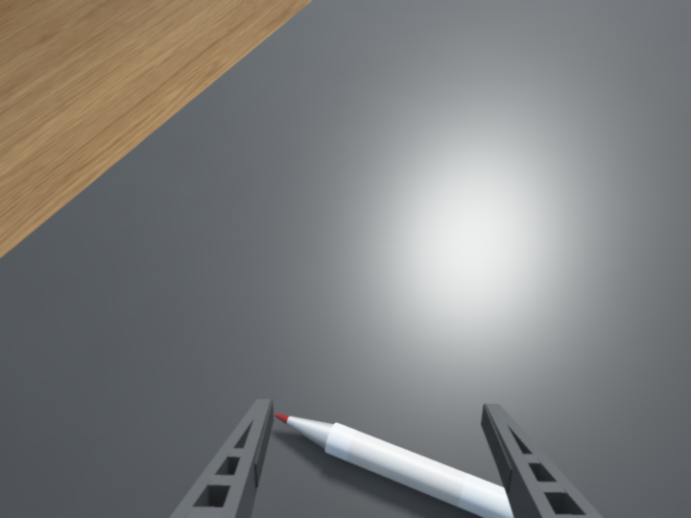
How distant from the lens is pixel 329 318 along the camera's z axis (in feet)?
0.807

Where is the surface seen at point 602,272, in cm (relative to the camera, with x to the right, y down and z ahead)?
(12.7, 0.7, 24.6)

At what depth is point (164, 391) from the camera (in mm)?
231

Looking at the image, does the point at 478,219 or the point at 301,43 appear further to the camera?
the point at 301,43

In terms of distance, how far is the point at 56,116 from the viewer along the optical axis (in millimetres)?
1769

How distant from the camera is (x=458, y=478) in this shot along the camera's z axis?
0.610ft

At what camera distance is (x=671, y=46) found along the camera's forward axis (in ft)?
1.153

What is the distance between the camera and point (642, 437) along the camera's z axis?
7.84 inches

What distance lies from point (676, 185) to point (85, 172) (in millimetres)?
1651

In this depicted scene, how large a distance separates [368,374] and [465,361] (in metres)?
0.045

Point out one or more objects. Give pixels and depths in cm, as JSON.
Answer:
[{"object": "marker", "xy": [406, 467], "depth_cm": 19.0}]

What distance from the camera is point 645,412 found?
0.672ft

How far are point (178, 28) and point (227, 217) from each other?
2095 mm

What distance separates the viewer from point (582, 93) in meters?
0.330

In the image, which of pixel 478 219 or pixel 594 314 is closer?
pixel 594 314

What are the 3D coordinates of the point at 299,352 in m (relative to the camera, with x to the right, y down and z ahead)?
(-0.022, 0.044, 0.236)

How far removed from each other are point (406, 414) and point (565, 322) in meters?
0.087

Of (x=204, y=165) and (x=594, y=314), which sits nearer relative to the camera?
(x=594, y=314)
